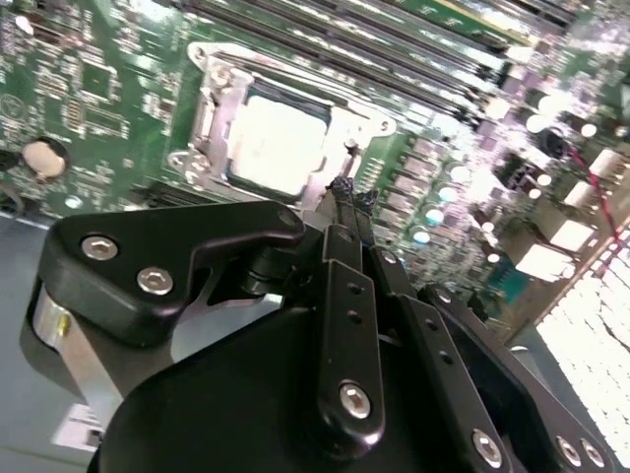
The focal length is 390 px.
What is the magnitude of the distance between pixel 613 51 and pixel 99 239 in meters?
0.219

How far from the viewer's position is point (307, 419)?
2.39 inches

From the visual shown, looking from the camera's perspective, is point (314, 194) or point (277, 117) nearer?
point (277, 117)

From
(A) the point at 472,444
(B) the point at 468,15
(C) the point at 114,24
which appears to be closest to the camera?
(A) the point at 472,444

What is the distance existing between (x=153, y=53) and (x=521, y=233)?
20.8 cm

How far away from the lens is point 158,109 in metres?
0.194

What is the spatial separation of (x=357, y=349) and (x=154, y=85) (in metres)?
0.171

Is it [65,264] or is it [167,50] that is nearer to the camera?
[65,264]

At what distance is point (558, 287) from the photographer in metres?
0.204

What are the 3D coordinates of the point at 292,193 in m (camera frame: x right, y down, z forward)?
(-0.011, -0.022, 0.208)

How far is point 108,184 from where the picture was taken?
21.6 centimetres

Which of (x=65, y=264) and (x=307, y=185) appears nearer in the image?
(x=65, y=264)

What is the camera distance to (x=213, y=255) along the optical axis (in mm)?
91

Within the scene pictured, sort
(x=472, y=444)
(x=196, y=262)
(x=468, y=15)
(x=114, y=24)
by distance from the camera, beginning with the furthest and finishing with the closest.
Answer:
(x=114, y=24)
(x=468, y=15)
(x=196, y=262)
(x=472, y=444)

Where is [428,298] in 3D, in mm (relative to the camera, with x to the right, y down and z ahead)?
(34, 19, 116)

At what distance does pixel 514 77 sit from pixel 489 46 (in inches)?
0.72

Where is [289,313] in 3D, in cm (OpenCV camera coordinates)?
(-0.5, 1.7, 8.5)

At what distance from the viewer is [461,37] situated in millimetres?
171

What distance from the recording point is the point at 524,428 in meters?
0.084

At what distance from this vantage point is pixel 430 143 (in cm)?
19.3

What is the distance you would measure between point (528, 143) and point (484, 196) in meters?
0.034

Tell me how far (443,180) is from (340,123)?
0.211 ft

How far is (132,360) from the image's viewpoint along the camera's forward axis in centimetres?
6.7
